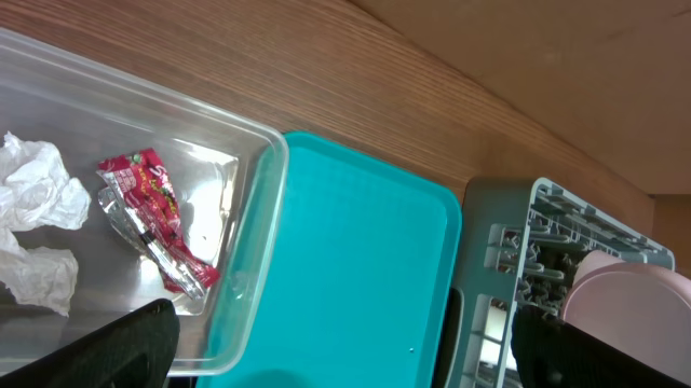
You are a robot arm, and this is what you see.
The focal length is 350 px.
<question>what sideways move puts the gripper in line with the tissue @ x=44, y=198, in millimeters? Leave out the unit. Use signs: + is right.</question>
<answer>-228</answer>
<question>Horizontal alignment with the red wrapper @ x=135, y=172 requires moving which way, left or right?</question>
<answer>left</answer>
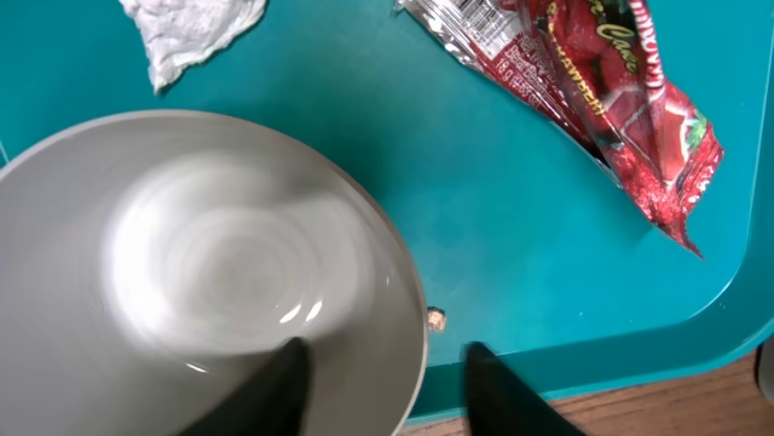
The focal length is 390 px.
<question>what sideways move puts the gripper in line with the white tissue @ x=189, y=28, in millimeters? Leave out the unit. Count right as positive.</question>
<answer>-59</answer>
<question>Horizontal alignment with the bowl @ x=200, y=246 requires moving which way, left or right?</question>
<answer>left</answer>
